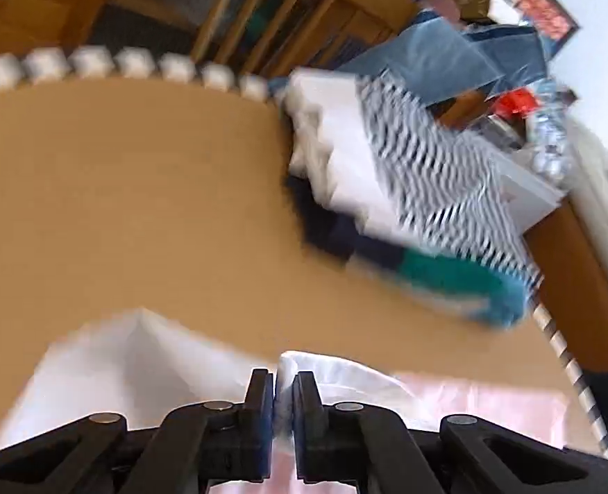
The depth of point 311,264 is 0.434 m.
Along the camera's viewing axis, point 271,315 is 0.374 m out.
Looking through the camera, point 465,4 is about 0.918 m away.
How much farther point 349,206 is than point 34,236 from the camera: 0.135 m.
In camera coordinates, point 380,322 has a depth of 0.443 m.
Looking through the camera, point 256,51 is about 0.847 m away.
